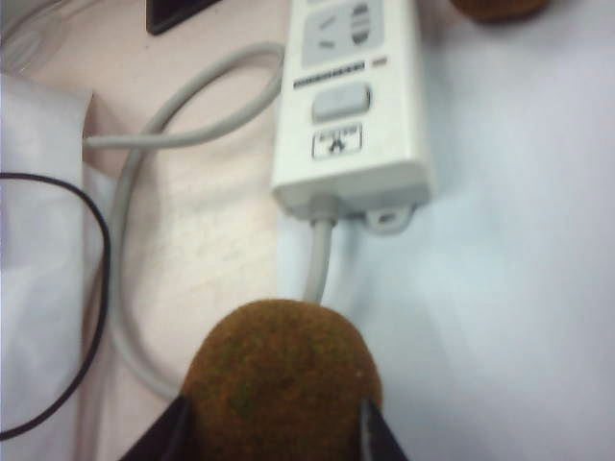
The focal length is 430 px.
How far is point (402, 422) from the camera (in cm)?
13.5
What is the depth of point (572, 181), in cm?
15.1
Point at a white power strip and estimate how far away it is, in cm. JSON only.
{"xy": [351, 146], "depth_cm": 14.9}
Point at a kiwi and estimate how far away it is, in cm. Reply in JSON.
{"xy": [281, 376], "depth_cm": 9.1}
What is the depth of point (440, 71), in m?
0.198
